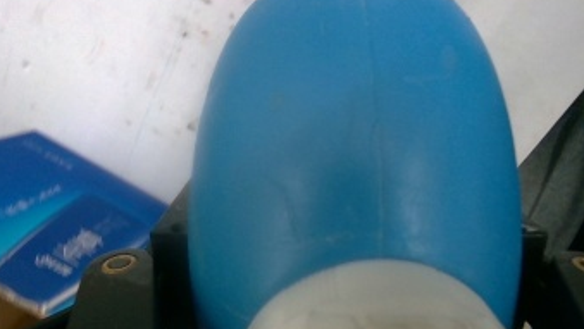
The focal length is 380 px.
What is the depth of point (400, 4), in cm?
7.3
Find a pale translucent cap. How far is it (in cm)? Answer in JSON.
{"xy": [378, 322], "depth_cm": 4.9}
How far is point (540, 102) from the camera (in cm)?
28.8
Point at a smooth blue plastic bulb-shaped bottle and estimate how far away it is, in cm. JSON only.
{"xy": [355, 167], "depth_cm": 6.3}
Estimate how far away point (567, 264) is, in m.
0.069
